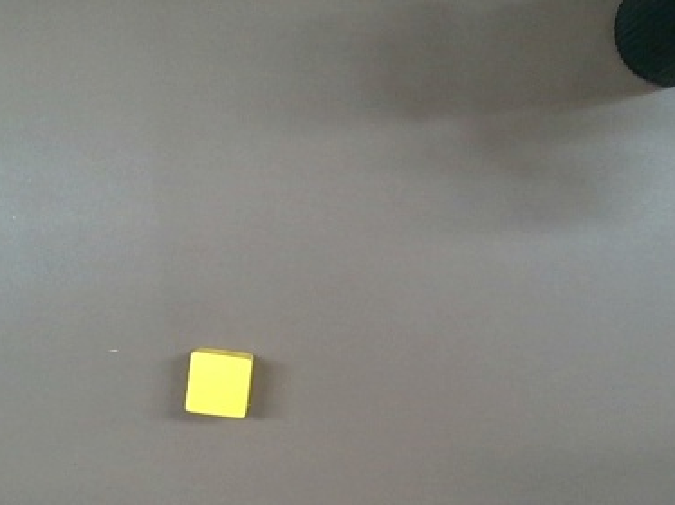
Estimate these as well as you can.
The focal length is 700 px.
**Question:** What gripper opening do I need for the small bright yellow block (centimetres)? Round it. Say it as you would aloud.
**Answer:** five centimetres

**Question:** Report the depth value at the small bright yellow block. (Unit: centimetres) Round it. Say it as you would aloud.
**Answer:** fifty-six centimetres

